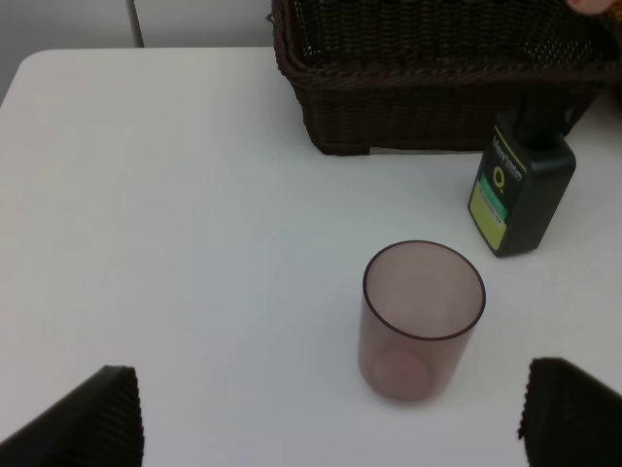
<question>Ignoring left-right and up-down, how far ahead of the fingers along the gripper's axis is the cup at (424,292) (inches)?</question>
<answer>9.1in</answer>
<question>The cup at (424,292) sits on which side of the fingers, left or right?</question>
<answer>Right</answer>
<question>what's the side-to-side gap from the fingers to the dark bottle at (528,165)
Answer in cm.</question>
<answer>Right 13.8cm</answer>
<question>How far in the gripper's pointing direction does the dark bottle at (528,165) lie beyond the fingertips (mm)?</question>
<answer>276mm</answer>
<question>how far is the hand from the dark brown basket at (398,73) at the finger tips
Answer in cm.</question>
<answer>36.9cm</answer>
